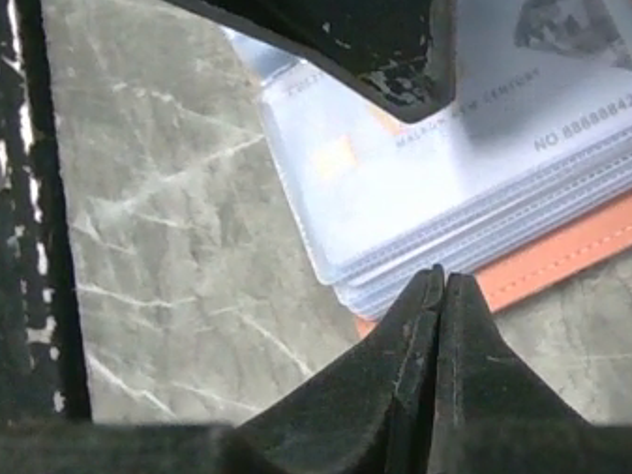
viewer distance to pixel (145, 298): 25.0 cm.
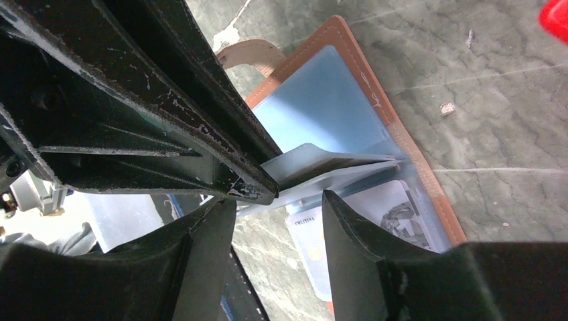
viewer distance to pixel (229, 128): 10.9 cm.
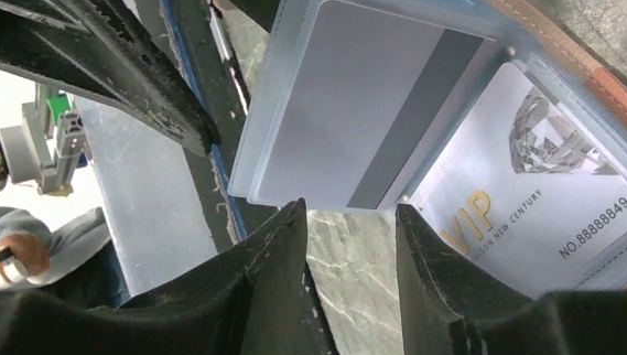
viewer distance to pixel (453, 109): 14.3 cm.
